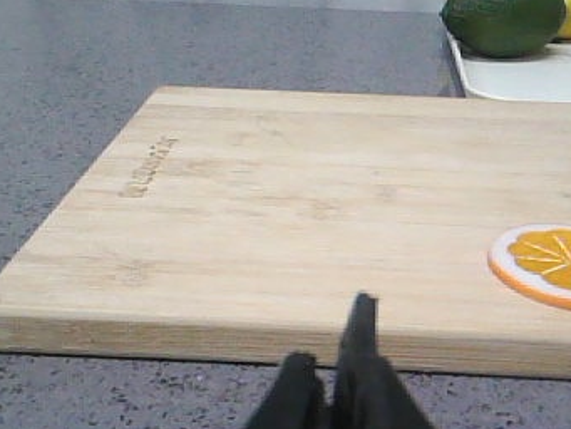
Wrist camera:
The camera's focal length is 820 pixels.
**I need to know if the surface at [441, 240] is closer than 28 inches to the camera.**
yes

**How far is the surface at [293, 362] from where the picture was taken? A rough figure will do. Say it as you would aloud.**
five inches

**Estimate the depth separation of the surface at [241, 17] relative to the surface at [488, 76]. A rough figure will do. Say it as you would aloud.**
seven inches

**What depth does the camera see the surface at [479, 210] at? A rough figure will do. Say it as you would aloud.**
thirteen inches

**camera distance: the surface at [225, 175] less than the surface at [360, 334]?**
no

